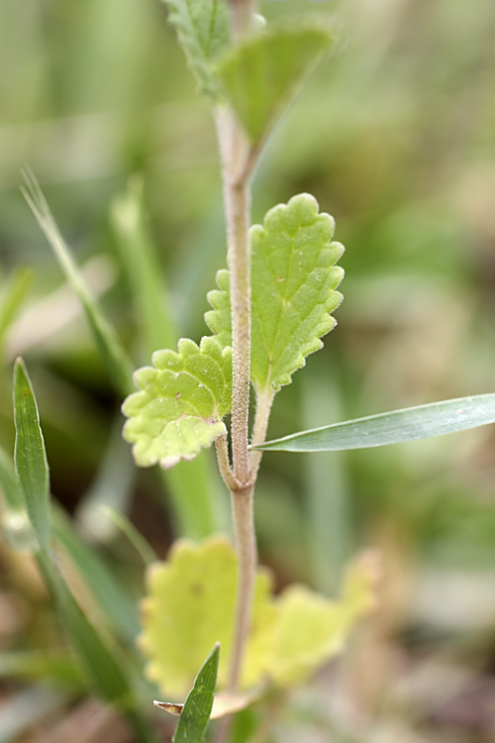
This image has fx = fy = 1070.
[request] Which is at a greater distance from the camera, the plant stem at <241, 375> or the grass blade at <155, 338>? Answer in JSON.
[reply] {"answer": "grass blade"}
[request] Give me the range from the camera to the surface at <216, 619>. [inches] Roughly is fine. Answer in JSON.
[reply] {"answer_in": 5}
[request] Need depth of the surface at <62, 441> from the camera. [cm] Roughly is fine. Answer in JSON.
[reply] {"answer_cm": 19}
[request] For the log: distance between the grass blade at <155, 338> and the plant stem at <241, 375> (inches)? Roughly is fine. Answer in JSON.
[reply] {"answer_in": 3}
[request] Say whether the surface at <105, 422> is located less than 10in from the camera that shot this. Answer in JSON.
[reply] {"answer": true}
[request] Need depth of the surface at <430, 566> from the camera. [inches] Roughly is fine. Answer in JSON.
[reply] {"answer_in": 8}
